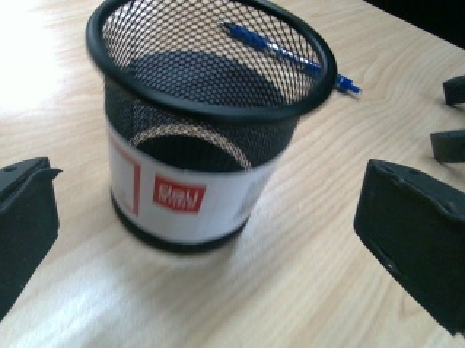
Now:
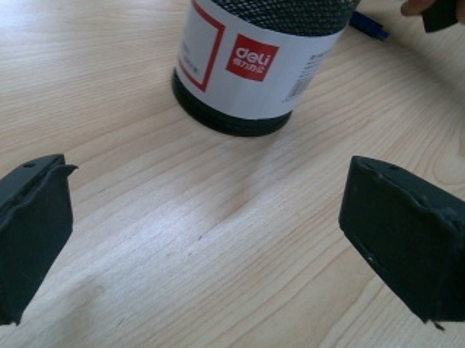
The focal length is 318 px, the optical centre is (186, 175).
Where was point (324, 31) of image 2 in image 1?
[260, 159]
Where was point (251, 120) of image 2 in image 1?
[196, 244]
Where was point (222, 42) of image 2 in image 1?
[142, 178]
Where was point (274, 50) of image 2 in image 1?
[202, 187]
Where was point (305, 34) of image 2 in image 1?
[236, 169]
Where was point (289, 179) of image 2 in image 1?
[247, 308]
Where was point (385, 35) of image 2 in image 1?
[356, 91]
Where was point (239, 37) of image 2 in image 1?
[159, 175]
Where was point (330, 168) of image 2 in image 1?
[297, 282]
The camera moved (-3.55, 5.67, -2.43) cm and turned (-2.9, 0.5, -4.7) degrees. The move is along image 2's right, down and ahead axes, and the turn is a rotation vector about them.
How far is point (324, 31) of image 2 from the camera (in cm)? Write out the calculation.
Same point in image 1: (260, 159)
Lens distortion: small
With the camera's turn undone = (260, 159) rotated by (2.9, -0.5, 4.7) degrees = (259, 149)
Disparity in y = 149 - 31 = 118 px
Pixels from centre = 149 - 175 = -26 px
Depth = (focal length * move down - pixels from centre * move ahead) / disparity = (318 * 5.67 - (-26) * (-2.43)) / 118 = (1803.06 - 63.18) / 118 = 1739.88 / 118 = 14.7 cm
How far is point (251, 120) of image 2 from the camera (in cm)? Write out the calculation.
Same point in image 1: (196, 244)
Lens distortion: small
With the camera's turn undone = (196, 244) rotated by (2.9, -0.5, 4.7) degrees = (188, 228)
Disparity in y = 228 - 120 = 108 px
Pixels from centre = 228 - 175 = 53 px
Depth = (focal length * move down - pixels from centre * move ahead) / disparity = (318 * 5.67 - 53 * (-2.43)) / 108 = (1803.06 - (-128.79)) / 108 = 1931.85 / 108 = 17.9 cm
